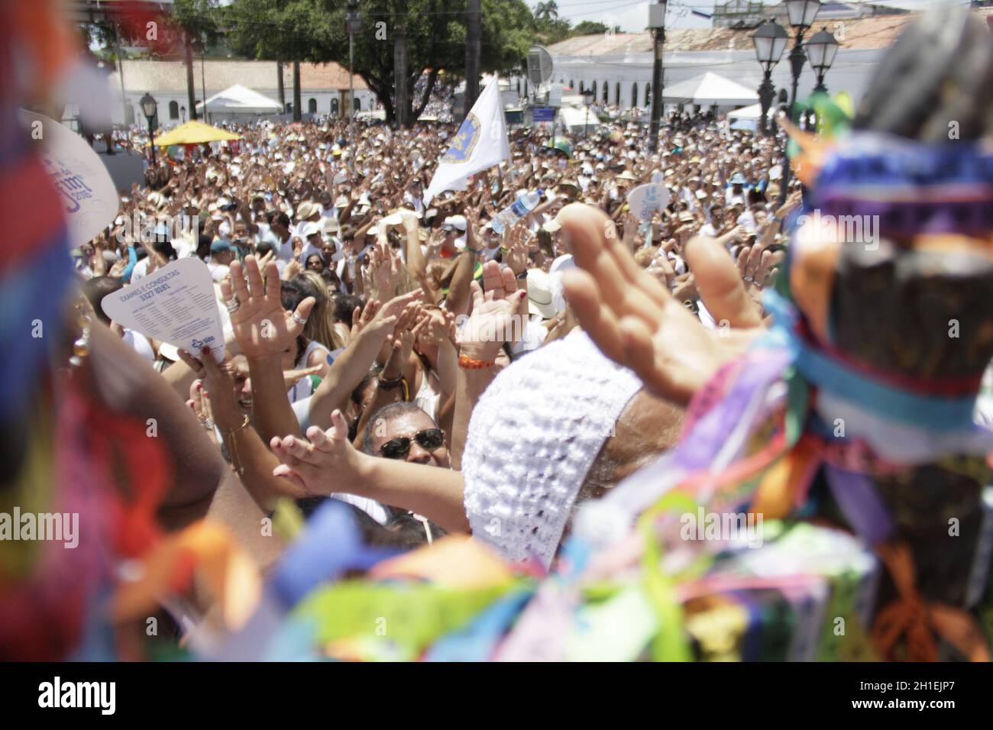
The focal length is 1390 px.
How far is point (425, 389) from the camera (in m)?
3.489
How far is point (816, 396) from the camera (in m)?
1.668
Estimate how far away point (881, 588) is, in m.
1.678
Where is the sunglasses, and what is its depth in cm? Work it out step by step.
Position in the image: (405, 442)
Edge pixels: (380, 452), (444, 435)
Apparent size = √((444 − 380)² + (452 − 435)²) = 66 px
Real size ≈ 13.5 cm
Distance = focal length × real size ÷ apparent size = 1390 × 13.5 ÷ 66 = 284.3 cm
